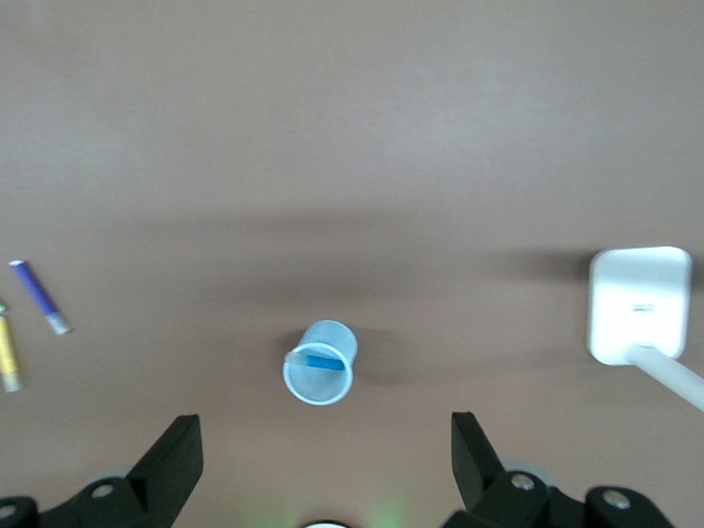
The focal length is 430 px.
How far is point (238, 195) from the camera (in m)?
0.61
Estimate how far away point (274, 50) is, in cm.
56.3
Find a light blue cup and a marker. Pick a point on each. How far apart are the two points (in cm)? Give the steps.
Light blue cup: pixel (319, 376), depth ~ 61.7 cm
Marker: pixel (55, 319), depth ~ 67.6 cm
Gap across the image ~ 43.5 cm
Depth gap = 67.6 - 61.7 = 5.9 cm
Straight-line distance = sqrt(gap across the image**2 + depth gap**2) = sqrt(43.5**2 + 5.9**2) = 43.9 cm
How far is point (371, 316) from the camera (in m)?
0.64
